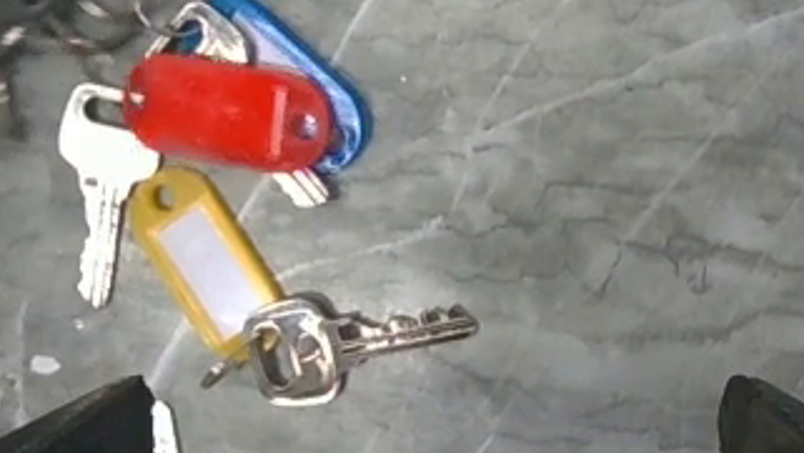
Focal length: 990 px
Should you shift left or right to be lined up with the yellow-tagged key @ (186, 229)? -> Should be left.
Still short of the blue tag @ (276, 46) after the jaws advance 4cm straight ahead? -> Yep.
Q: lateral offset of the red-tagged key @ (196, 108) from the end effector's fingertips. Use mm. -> Just about 55mm left.
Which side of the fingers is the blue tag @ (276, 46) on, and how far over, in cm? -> From here, 3.8cm left.
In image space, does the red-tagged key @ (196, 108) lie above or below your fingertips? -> The red-tagged key @ (196, 108) appears above the fingertips in the photo.
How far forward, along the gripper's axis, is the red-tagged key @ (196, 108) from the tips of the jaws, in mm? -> Roughly 84mm.
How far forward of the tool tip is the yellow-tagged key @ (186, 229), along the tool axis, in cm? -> It's 7.3cm.
